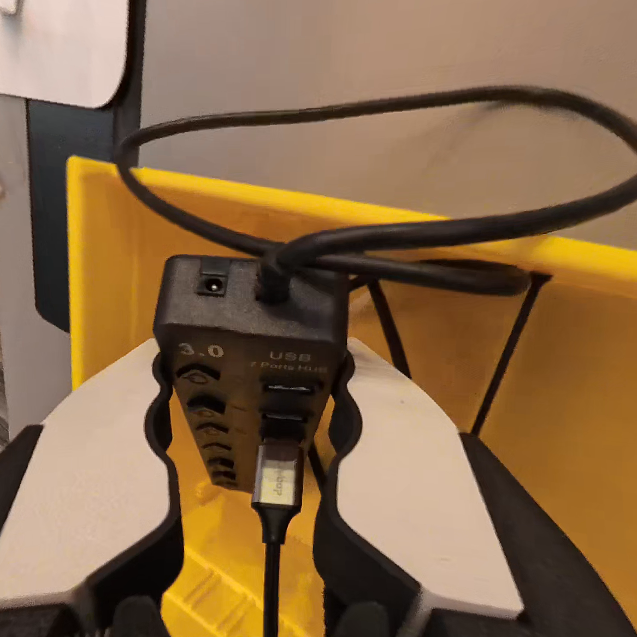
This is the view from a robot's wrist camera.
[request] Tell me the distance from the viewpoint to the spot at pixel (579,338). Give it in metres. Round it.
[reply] 0.18 m
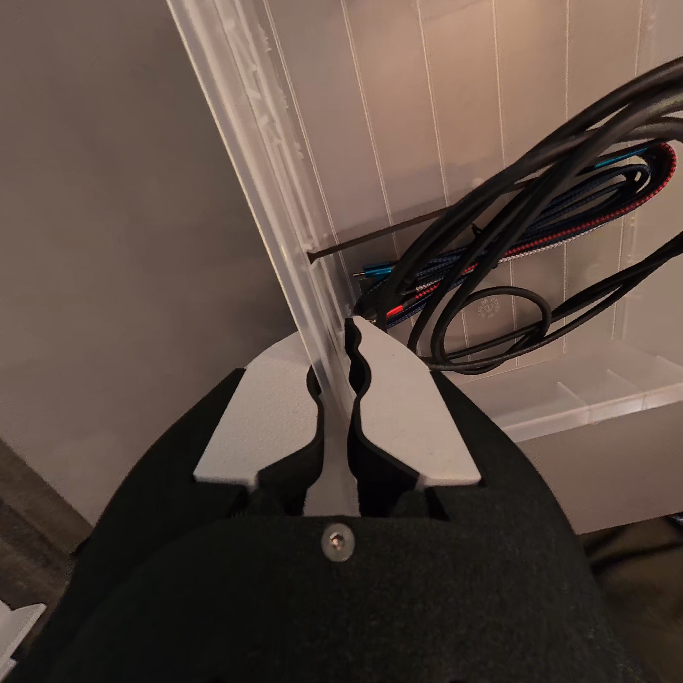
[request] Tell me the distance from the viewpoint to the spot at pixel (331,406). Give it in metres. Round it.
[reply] 0.11 m
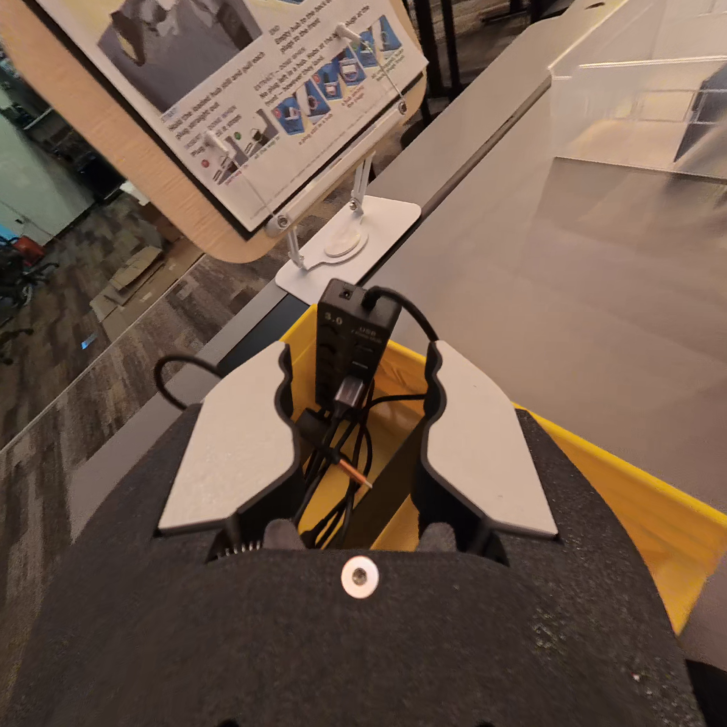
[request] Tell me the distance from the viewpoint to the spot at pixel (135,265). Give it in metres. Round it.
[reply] 2.81 m
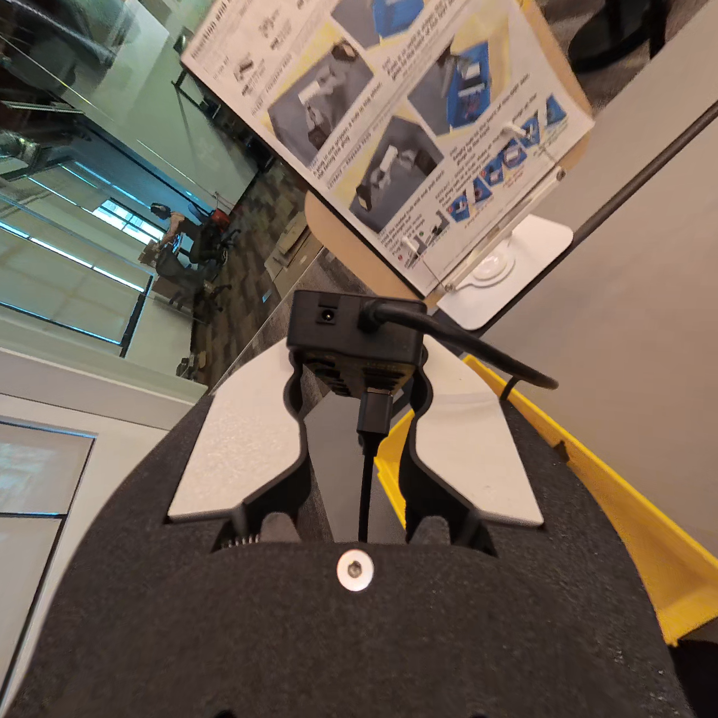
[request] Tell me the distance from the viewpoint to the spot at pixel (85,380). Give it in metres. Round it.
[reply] 2.53 m
